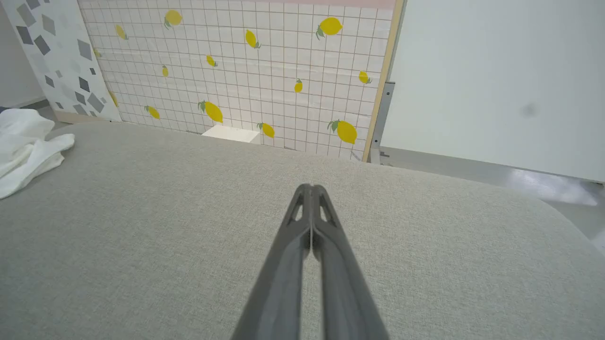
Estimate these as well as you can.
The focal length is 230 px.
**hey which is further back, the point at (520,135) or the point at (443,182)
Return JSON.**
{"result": "point at (520,135)"}

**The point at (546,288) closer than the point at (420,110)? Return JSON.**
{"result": true}

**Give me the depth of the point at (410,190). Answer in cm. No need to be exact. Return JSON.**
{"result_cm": 37}

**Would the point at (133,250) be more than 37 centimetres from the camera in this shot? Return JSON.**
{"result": false}

